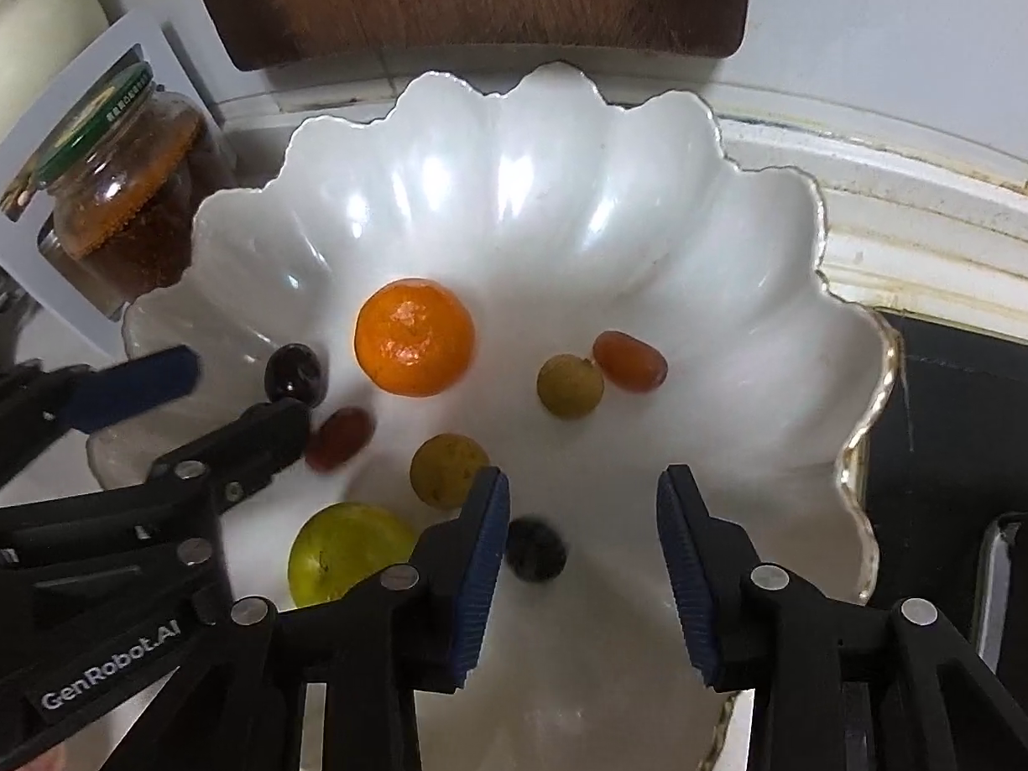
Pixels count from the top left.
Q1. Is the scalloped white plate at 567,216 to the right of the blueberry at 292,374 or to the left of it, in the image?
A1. right

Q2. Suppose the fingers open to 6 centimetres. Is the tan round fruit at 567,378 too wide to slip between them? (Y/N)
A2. N

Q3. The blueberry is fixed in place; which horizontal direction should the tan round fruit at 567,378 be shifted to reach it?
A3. left

